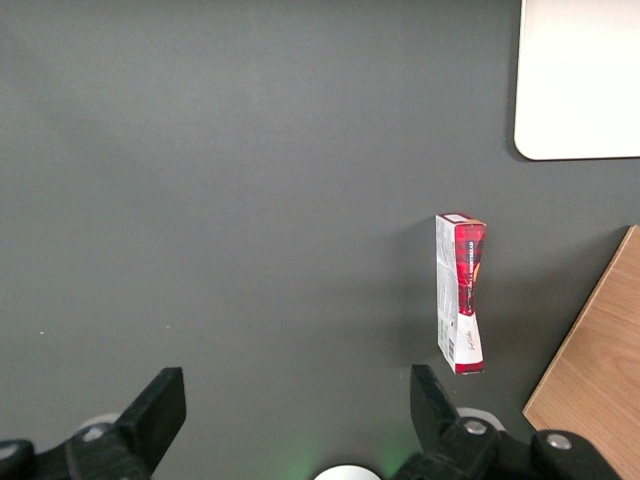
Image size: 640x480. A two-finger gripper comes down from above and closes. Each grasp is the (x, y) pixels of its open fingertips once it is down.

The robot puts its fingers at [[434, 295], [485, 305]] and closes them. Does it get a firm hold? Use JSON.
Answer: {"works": true}

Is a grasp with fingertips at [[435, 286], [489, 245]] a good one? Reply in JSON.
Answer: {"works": true}

